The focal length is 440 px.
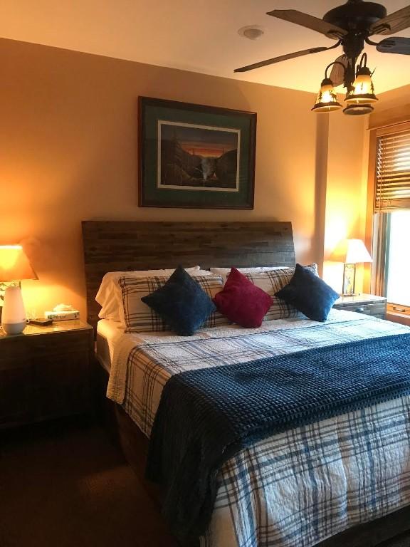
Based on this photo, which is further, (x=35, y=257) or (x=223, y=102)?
(x=223, y=102)

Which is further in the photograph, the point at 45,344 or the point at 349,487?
the point at 45,344

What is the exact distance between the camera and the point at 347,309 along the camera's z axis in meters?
3.99

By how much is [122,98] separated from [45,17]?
82 cm

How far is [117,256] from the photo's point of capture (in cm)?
340

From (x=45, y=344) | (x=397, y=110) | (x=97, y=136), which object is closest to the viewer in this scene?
(x=45, y=344)

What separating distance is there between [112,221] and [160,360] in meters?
1.52

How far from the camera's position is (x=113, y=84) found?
3.35 metres

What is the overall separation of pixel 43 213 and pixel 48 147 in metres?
0.48

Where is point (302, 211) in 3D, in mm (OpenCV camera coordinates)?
(965, -612, 4344)

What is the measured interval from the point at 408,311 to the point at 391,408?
2.50 metres

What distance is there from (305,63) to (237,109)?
684 millimetres

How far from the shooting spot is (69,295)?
3.36m

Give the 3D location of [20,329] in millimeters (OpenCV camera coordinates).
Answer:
(-1174, 356, 2789)

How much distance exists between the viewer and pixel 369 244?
4.55 meters

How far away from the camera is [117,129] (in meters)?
3.40

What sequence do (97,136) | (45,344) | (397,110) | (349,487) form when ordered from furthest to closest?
(397,110), (97,136), (45,344), (349,487)

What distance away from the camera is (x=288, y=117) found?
4.16 meters

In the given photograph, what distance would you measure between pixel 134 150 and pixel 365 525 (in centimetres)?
290

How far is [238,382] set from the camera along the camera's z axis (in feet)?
6.38

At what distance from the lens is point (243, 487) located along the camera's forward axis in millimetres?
1524

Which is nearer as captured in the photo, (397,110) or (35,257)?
(35,257)

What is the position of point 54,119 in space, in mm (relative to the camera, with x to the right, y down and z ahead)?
(-1098, -1124, 3189)
